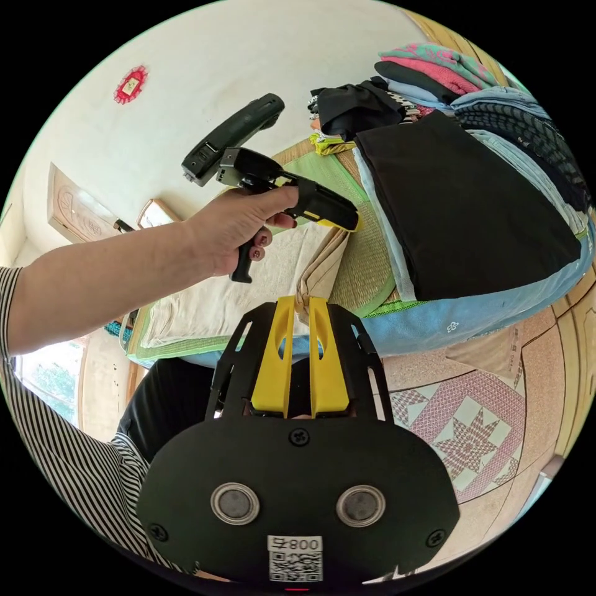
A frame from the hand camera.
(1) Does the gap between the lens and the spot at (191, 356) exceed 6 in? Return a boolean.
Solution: true
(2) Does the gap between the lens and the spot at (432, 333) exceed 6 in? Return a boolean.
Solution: true
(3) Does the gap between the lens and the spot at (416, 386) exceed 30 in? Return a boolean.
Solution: false
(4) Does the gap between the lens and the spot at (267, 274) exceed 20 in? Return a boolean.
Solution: false
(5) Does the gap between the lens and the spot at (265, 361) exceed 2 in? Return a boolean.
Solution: true
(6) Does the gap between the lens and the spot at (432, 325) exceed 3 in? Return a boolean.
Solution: true
